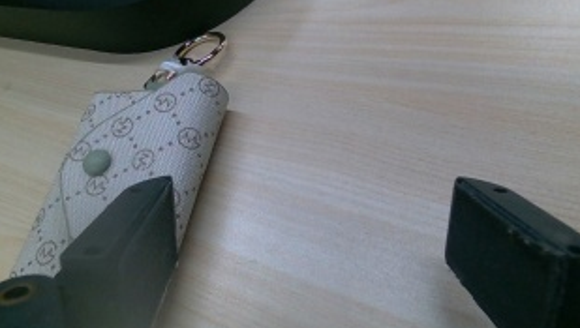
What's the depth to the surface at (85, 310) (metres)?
0.066 m
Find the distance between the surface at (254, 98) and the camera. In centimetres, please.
17.9 cm
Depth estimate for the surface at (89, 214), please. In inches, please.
5.4 in
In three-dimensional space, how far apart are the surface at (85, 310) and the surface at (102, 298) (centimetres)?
0.4 cm
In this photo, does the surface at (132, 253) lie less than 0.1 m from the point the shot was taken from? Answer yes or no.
yes
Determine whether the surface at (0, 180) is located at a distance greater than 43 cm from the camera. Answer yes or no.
no
